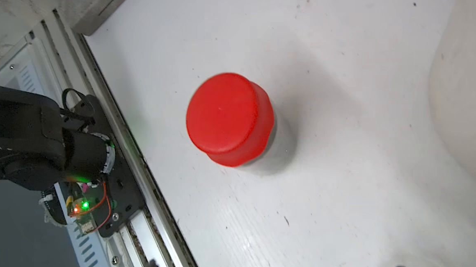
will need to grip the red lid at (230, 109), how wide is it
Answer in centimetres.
7.1 cm
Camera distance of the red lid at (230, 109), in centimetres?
21.8 cm
